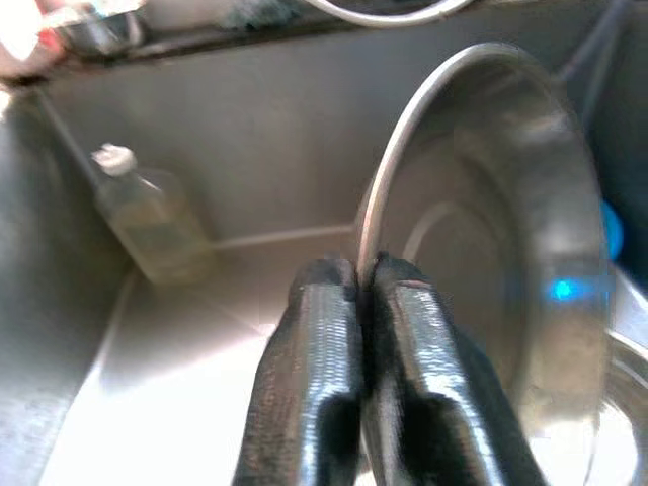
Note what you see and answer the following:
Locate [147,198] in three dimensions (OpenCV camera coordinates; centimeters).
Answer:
(-16.7, -3.9, 37.1)

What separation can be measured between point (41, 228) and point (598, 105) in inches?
20.01

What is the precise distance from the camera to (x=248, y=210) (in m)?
0.455

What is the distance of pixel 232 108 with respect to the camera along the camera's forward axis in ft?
1.235

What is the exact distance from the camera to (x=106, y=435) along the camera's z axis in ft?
1.082

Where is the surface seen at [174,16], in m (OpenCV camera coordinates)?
(-0.143, -0.209, 0.373)

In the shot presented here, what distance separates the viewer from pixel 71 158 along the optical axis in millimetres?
384

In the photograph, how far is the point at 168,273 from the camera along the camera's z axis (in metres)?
0.443

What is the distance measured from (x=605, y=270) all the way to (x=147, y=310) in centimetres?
40.8

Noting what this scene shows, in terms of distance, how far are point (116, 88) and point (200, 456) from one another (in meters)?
0.321

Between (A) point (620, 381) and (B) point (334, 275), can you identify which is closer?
(B) point (334, 275)

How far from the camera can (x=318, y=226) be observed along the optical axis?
0.474 m

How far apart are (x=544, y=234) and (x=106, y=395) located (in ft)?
1.219

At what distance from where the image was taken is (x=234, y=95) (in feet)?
1.209

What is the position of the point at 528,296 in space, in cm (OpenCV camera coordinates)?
(10.2, 2.8, 20.3)

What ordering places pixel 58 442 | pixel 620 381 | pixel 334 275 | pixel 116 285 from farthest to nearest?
pixel 116 285, pixel 58 442, pixel 620 381, pixel 334 275

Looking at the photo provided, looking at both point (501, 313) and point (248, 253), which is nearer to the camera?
point (501, 313)

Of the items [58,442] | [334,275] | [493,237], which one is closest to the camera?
[334,275]

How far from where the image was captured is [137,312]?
42.7cm

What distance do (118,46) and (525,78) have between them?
0.334 meters

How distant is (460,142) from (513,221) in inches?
2.21

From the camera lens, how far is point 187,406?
34.5 centimetres

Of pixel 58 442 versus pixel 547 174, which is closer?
pixel 547 174
